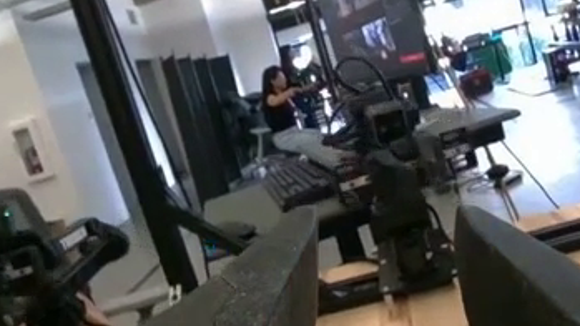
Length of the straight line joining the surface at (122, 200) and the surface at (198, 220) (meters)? 5.01 meters
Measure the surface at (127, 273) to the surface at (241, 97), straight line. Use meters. 2.24 meters
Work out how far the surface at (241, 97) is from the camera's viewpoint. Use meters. 5.65 meters
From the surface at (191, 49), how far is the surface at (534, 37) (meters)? 3.69 meters
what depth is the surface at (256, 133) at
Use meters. 5.12 meters
